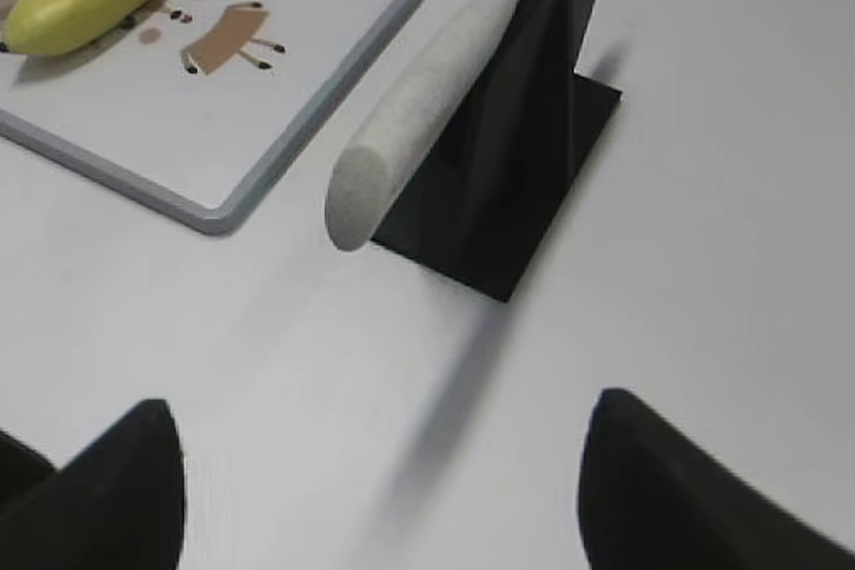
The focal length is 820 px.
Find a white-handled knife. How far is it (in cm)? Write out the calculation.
Location: (420, 89)
Opposite edges: (395, 80), (450, 118)
Size in pixels = sqrt((450 - 395)**2 + (118 - 80)**2) = 67 px
Real size ~ 2.1 cm
Depth = focal length * real size / size in pixels = 820 * 2.1 / 67 = 25.7 cm
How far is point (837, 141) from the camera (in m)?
0.452
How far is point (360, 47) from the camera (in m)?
0.462
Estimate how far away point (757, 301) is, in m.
0.393
